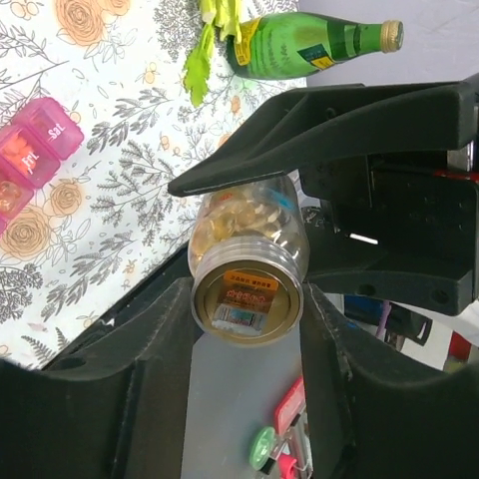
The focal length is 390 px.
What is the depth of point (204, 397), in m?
0.536
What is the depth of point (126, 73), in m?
0.341
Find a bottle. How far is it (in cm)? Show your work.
Location: (295, 44)
Edges: (228, 50), (402, 36)
Size in pixels = √((402 − 228)² + (50 − 36)²) = 175 px
Real size ≈ 18.7 cm
Distance = focal length × real size ÷ size in pixels = 390 × 18.7 ÷ 175 = 41.7 cm
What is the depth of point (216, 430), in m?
0.578
